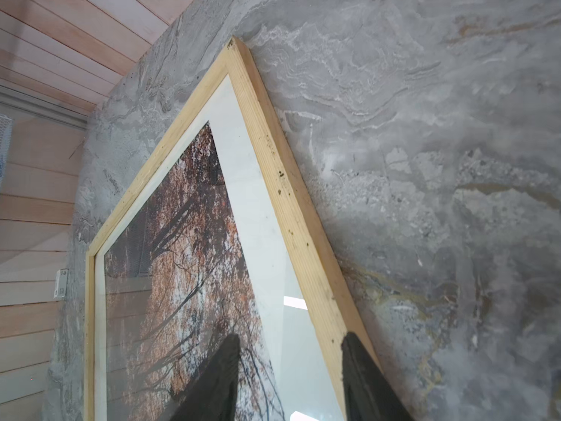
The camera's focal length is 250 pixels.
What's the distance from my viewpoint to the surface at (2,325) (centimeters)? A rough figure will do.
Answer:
Depth: 61 centimeters.
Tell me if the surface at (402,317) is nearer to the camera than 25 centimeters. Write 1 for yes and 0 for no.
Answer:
1
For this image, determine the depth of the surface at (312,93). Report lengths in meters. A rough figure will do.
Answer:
The camera is 0.19 meters from the surface at (312,93).
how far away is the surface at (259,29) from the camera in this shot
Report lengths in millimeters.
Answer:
Maybe 243 millimeters.
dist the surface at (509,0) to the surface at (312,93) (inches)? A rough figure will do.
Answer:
It comes to 5 inches.
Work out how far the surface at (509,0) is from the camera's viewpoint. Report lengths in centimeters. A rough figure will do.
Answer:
About 12 centimeters.
